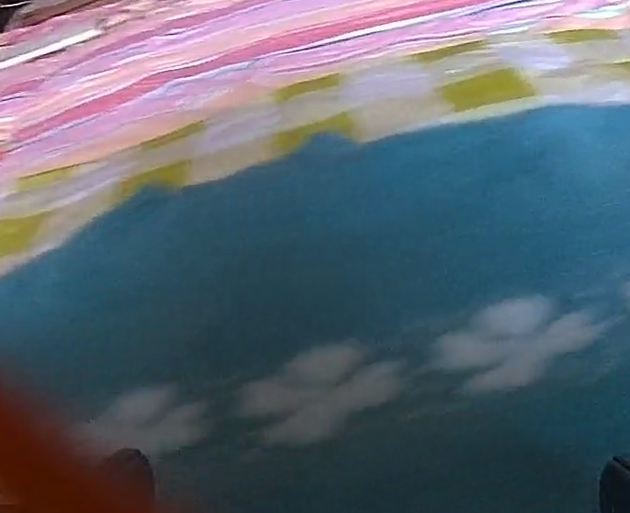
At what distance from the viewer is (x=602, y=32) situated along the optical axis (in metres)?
0.50

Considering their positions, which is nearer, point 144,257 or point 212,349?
point 212,349

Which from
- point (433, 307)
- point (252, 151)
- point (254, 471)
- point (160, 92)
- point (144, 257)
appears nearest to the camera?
point (254, 471)

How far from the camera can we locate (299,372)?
255 mm

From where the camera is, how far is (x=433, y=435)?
8.49 inches

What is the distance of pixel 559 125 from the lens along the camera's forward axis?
0.33 meters

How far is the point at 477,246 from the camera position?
0.28 meters

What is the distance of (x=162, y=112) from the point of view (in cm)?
60.0

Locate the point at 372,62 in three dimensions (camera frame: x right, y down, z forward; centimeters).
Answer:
(4.4, -15.5, 53.1)

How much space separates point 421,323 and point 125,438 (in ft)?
0.40

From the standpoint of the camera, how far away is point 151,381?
0.27m

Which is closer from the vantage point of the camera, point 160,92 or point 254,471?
point 254,471

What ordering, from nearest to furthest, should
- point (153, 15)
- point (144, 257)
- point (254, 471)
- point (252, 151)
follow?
point (254, 471)
point (144, 257)
point (252, 151)
point (153, 15)

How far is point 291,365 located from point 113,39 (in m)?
0.78

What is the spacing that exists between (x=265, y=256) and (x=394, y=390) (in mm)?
108

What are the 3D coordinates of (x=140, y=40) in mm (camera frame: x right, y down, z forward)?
(-225, -276, 830)

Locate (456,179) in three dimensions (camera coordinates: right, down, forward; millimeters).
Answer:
(67, -37, 320)

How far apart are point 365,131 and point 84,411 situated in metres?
0.24

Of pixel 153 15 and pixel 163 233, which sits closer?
pixel 163 233

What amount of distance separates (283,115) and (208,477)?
316 millimetres

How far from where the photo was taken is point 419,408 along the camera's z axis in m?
0.23

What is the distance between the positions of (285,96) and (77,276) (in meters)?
0.24

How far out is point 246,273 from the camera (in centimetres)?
31.2
